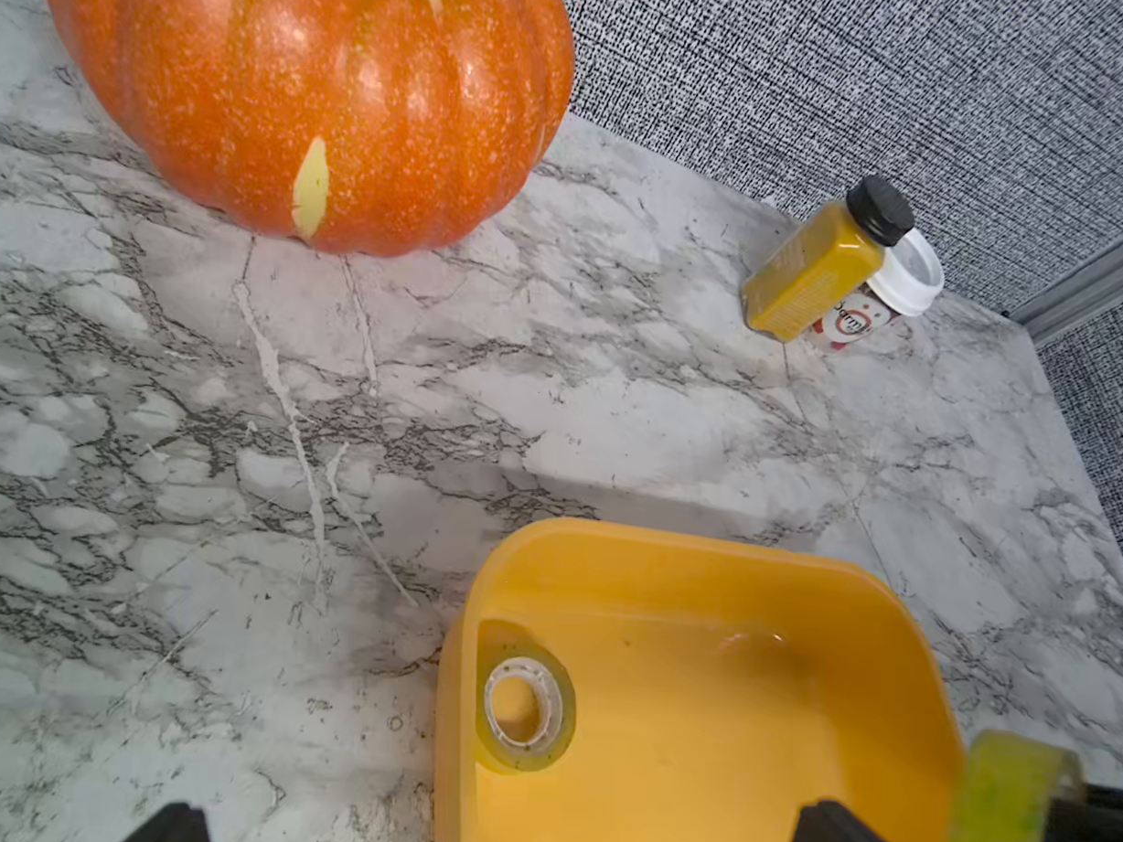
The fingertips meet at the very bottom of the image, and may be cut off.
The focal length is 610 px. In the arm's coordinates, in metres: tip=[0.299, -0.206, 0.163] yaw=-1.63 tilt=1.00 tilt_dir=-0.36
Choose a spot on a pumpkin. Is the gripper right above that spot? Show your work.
Pumpkin: at (334, 74)
Spot straight below the gripper: (313, 819)
Offset right in the image ≈ -0.038 m (measured parallel to the ground, though from here the point appears right of the landing spot)
Offset up in the image ≈ 0.221 m
Image right, in the arm's axes = (cos(yaw), sin(yaw)) = (cos(-1.63), sin(-1.63)) = (-0.059, -0.998)
Image up, in the arm's axes = (-sin(yaw), cos(yaw)) = (0.998, -0.059)
Move = offset right × image right + offset up × image up = -0.038 × (-0.059, -0.998) + 0.221 × (0.998, -0.059) = (0.223, 0.025) m
New position = tip + move = (0.299, -0.206) + (0.223, 0.025) = (0.522, -0.181) m
Length of the move = √(0.223² + 0.025²) = 0.224 m
Lined up (within 0.02 m)? 0.224 ≥ 0.02, so no
